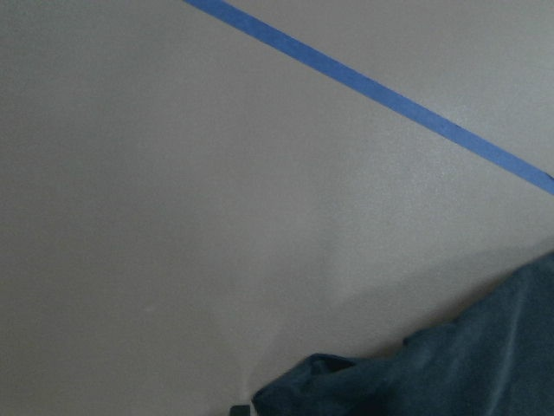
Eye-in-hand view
Is the spot at pixel (357,252) less than 0.13 m away from where the picture was taken?
No
I want to know how far the spot at pixel (528,191) is from the camera. Report lengths in m.
0.213 m
The spot at pixel (519,61): less than 0.099 m from camera?
No
What distance separates the spot at pixel (528,191) from the spot at pixel (417,281) in m?
0.084 m
The spot at pixel (417,281) is how far from the camera in m?
0.188 m
